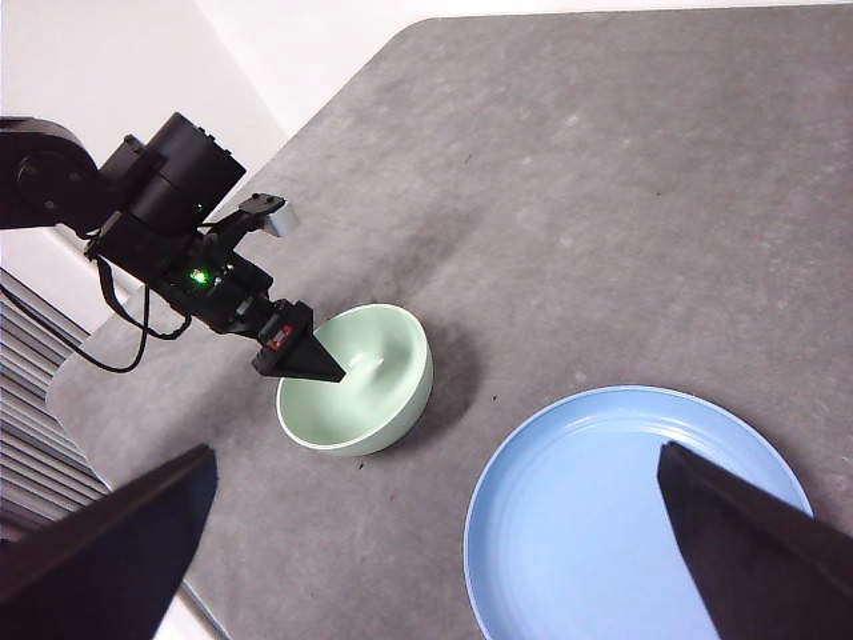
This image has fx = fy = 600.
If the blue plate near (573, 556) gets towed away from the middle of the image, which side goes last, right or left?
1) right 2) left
2
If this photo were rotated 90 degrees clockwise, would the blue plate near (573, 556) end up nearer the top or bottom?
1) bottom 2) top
1
